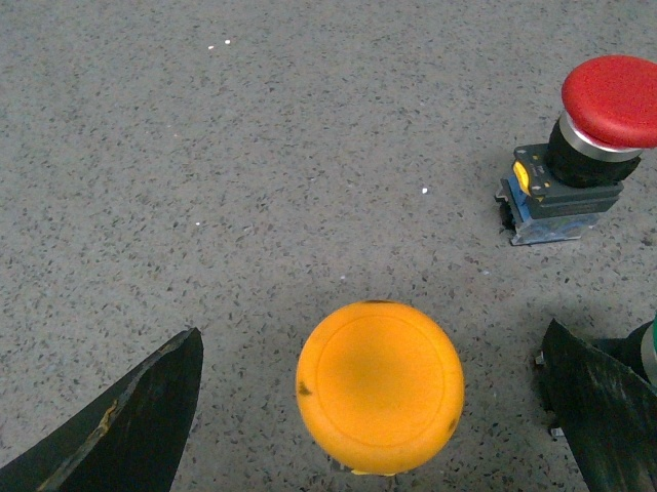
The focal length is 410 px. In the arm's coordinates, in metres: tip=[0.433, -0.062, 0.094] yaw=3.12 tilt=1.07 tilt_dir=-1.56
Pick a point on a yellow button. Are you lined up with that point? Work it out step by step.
Yellow button: at (379, 386)
Spot straight below the gripper: (369, 326)
Offset right in the picture ~ 0.001 m
Offset up in the picture ~ -0.016 m
Picture right, in the arm's axes = (cos(yaw), sin(yaw)) = (cos(3.12), sin(3.12)) = (-1.000, 0.022)
Picture up, in the arm's axes = (-sin(yaw), cos(yaw)) = (-0.022, -1.000)
Move = offset right * picture right + offset up * picture up = 0.001 * (-1.000, 0.022) + (-0.016) * (-0.022, -1.000) = (-0.001, 0.016) m
New position = tip + move = (0.433, -0.062) + (-0.001, 0.016) = (0.432, -0.046) m
Distance to move = sqrt((-0.001)**2 + 0.016**2) = 0.016 m
Lined up (within 0.02 m)? 0.016 < 0.02, so yes
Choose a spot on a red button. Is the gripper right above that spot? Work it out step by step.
Red button: at (614, 100)
Spot straight below the gripper: (369, 326)
Offset right in the picture ~ 0.080 m
Offset up in the picture ~ 0.073 m
Picture right, in the arm's axes = (cos(yaw), sin(yaw)) = (cos(3.12), sin(3.12)) = (-1.000, 0.022)
Picture up, in the arm's axes = (-sin(yaw), cos(yaw)) = (-0.022, -1.000)
Move = offset right * picture right + offset up * picture up = 0.080 * (-1.000, 0.022) + 0.073 * (-0.022, -1.000) = (-0.082, -0.071) m
New position = tip + move = (0.433, -0.062) + (-0.082, -0.071) = (0.351, -0.133) m
Distance to move = sqrt((-0.082)**2 + (-0.071)**2) = 0.108 m
Lined up (within 0.02 m)? 0.108 >= 0.02, so no
